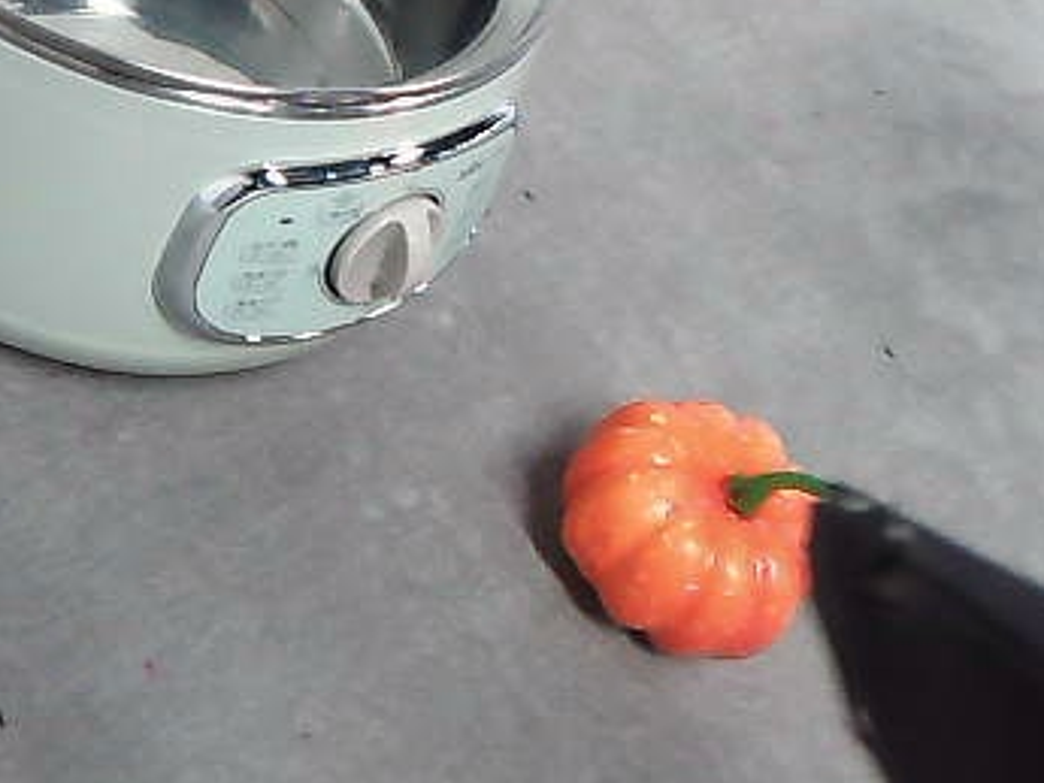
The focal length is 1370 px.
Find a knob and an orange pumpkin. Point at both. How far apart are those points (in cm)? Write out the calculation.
Knob: pixel (385, 255), depth ~ 39.8 cm
Orange pumpkin: pixel (688, 515), depth ~ 41.8 cm
Gap in the image plane ~ 12.2 cm
Depth gap = 41.8 - 39.8 = 2.0 cm
Straight-line distance = sqrt(gap in the image plane**2 + depth gap**2) = sqrt(12.2**2 + 2.0**2) = 12.4 cm
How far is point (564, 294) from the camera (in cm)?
53.4
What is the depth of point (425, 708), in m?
0.40
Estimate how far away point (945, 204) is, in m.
0.66
